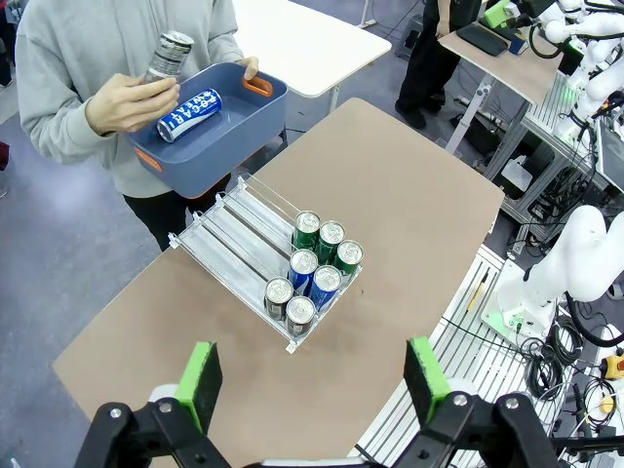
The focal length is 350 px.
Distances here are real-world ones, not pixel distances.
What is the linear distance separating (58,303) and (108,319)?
1199mm

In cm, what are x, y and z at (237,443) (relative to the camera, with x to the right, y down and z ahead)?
(-15.0, 40.4, 59.3)

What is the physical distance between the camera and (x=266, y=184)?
0.898 meters

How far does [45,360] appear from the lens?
1.313 metres

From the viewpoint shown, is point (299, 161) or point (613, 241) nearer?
point (613, 241)

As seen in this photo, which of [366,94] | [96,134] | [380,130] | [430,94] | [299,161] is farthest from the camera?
[366,94]

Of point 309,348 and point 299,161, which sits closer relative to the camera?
point 309,348

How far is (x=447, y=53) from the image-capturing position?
174.6 centimetres

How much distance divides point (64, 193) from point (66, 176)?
14.2cm

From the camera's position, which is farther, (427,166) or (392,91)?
(392,91)

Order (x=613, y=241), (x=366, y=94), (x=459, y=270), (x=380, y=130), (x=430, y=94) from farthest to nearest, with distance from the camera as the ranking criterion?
(x=366, y=94) > (x=430, y=94) > (x=380, y=130) > (x=459, y=270) > (x=613, y=241)

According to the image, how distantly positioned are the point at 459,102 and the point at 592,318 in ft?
6.665

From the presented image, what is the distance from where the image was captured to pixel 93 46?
1.537 ft

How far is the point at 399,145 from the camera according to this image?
3.379ft

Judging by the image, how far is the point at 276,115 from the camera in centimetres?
64.4

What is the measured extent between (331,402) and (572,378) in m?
0.827

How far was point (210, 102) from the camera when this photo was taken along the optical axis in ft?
2.109

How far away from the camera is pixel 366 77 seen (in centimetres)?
268.6

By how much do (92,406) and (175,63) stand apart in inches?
26.80

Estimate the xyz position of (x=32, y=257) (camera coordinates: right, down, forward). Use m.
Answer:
(-1.633, 0.123, 1.565)

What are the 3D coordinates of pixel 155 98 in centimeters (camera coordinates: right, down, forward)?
(-23.3, -20.3, 45.3)

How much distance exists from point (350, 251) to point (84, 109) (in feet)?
1.756

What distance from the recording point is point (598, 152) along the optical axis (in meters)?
1.407
